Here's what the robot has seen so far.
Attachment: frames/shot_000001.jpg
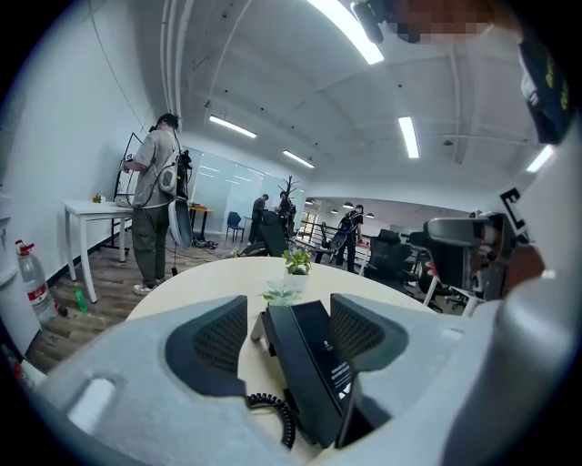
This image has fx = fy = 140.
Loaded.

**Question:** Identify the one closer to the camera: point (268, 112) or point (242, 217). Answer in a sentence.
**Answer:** It looks like point (268, 112) is nearer.

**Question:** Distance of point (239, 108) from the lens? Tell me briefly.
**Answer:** Roughly 2.72 m from the viewpoint.

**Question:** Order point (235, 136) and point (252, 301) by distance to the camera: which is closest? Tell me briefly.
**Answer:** Point (252, 301), I think.

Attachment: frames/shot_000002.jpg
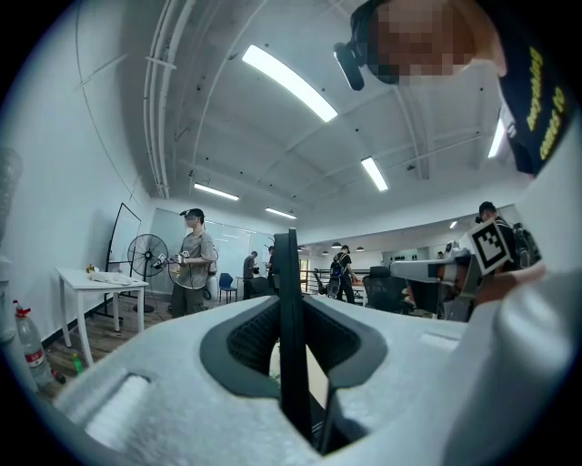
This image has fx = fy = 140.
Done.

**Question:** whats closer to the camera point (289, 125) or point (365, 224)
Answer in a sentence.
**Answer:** It looks like point (289, 125) is nearer.

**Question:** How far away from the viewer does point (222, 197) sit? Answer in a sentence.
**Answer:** It's roughly 4.49 m from the lens.

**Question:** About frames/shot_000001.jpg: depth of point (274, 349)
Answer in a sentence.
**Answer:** The camera is 0.15 m from point (274, 349).

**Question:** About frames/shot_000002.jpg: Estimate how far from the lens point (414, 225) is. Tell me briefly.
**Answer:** Depth: 3.08 m.

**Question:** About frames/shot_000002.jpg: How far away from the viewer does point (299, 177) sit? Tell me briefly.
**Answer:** Looks like 4.04 m.

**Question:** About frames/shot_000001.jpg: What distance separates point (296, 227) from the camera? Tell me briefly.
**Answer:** Estimated at 5.81 m.

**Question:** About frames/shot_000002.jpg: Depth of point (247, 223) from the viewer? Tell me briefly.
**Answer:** Around 5.00 m.

